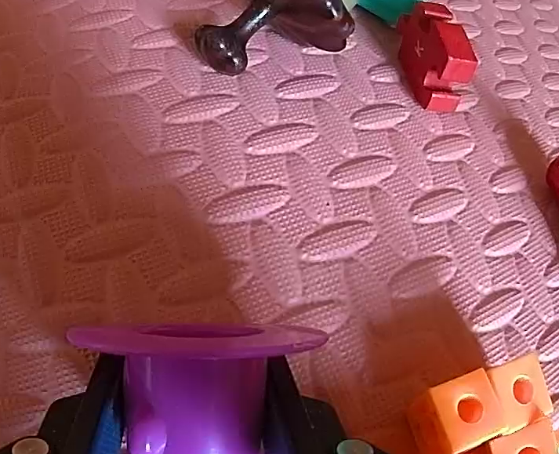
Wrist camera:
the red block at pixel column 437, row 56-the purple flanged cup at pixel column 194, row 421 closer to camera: the purple flanged cup
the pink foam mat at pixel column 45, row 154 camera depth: 6 inches
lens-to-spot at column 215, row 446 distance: 3 inches
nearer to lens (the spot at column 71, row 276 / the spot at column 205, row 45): the spot at column 71, row 276
